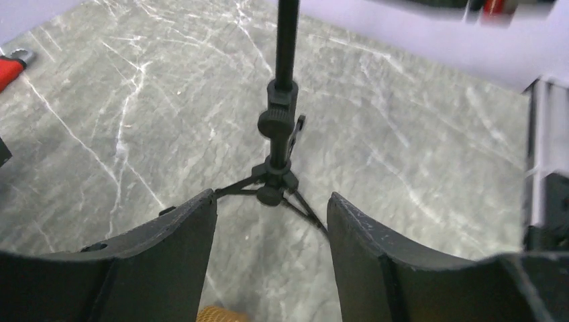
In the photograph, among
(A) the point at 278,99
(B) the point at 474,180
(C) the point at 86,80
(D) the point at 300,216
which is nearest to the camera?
(A) the point at 278,99

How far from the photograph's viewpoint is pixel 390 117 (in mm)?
384

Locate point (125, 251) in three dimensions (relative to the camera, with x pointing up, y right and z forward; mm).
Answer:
(-23, -40, 73)

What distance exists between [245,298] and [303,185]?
12.8 centimetres

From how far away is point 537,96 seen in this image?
1.396ft

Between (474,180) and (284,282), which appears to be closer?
(284,282)

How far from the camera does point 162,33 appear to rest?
45.0cm

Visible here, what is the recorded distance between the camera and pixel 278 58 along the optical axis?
154mm

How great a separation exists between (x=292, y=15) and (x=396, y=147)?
0.868 feet

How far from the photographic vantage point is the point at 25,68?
0.388 meters

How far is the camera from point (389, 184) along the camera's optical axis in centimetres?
32.7

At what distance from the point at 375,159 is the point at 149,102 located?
0.291 meters

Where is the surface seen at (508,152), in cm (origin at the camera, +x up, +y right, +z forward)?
(1.3, 28.7, 36.6)

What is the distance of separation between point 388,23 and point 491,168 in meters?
0.290

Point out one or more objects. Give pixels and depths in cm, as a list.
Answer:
- skinny black tripod stand [274, 177]: 24.0 cm

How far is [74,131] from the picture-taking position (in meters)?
0.339

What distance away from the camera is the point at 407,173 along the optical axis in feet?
1.107

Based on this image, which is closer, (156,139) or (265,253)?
(265,253)
